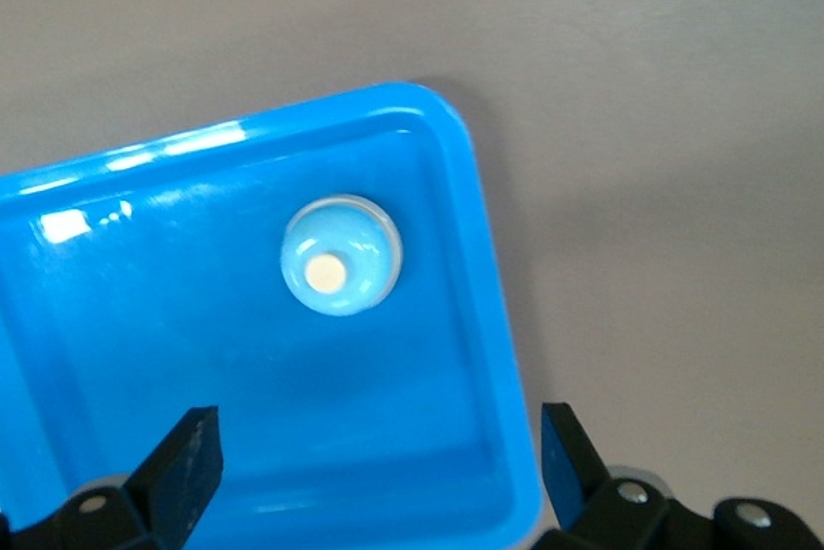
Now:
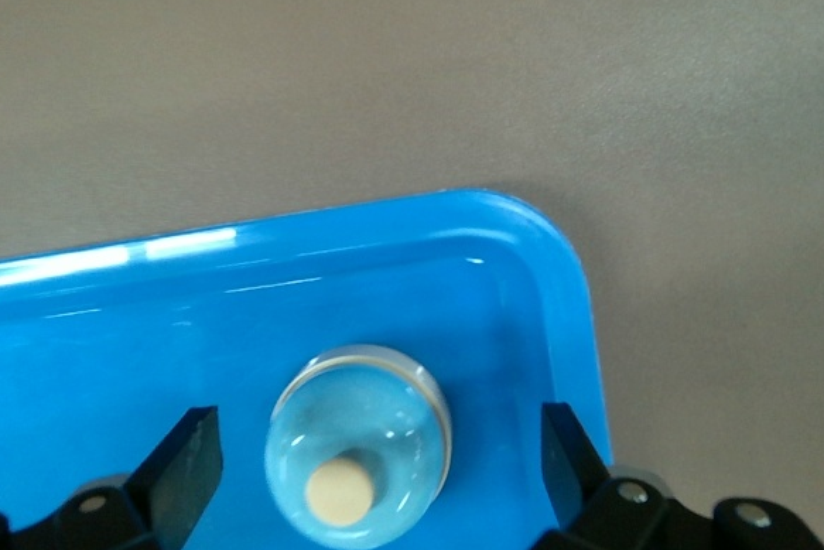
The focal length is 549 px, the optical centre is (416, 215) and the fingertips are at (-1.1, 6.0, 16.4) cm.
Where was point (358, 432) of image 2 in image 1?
[336, 241]
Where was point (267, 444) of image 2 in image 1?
[281, 252]
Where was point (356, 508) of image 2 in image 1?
[336, 282]
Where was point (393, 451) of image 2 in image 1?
[357, 253]
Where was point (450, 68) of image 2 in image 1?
[382, 0]
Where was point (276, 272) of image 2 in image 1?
[275, 150]
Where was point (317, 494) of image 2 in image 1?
[311, 274]
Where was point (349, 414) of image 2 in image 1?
[330, 232]
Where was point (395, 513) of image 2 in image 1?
[361, 292]
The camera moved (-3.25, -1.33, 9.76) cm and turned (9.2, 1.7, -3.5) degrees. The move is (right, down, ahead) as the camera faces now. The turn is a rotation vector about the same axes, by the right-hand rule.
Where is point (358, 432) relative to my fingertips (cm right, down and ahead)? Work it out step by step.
In image 1: (336, 241)
Lens distortion: small
Without the rotation = (336, 241) rotated by (-9.2, -1.7, 3.5) degrees = (313, 325)
Disparity in y = 325 - 432 = -107 px
Pixels from centre = 325 - 215 = 110 px
Depth = (focal length * move down - pixels from centre * move ahead) / disparity = (549 * (-1.33) - 110 * 9.76) / (-107) = (-730.17 - 1073.6) / (-107) = -1803.77 / (-107) = 16.9 cm
Right of the camera = (x - centre x) * depth / focal length = (358 - 416) * 16.9 / 549 = -1.8 cm
Down from the camera = (y - centre y) * depth / focal length = (432 - 215) * 16.9 / 549 = 6.7 cm
From the fingertips = (right, down, depth) - fingertips = (-1.8, 6.7, 16.9) - (-1.1, 6.0, 16.4) = (-0.7, 0.7, 0.5) cm
Is that point where the fingertips would close? yes
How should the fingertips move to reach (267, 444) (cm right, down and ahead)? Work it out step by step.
In image 1: (281, 252)
Lens distortion: small
Without the rotation = (281, 252) rotated by (-9.2, -1.7, 3.5) degrees = (255, 334)
Disparity in y = 334 - 444 = -110 px
Pixels from centre = 334 - 215 = 119 px
Depth = (focal length * move down - pixels from centre * move ahead) / disparity = (549 * (-1.33) - 119 * 9.76) / (-110) = (-730.17 - 1161.44) / (-110) = -1891.61 / (-110) = 17.2 cm
Right of the camera = (x - centre x) * depth / focal length = (267 - 416) * 17.2 / 549 = -4.7 cm
Down from the camera = (y - centre y) * depth / focal length = (444 - 215) * 17.2 / 549 = 7.2 cm
From the fingertips = (right, down, depth) - fingertips = (-4.7, 7.2, 17.2) - (-1.1, 6.0, 16.4) = (-3.6, 1.2, 0.8) cm
Is that point where the fingertips would close? maybe
